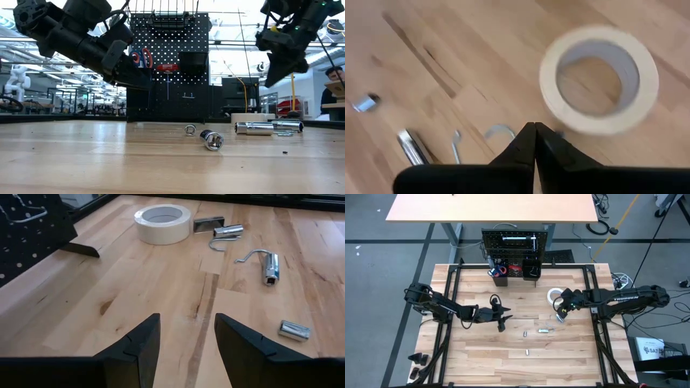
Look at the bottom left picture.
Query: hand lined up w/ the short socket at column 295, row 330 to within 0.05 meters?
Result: No
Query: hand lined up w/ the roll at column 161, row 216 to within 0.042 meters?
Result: No
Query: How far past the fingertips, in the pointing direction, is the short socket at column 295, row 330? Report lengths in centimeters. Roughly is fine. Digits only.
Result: 7
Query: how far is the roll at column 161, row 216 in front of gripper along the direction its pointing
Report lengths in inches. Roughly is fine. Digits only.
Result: 13
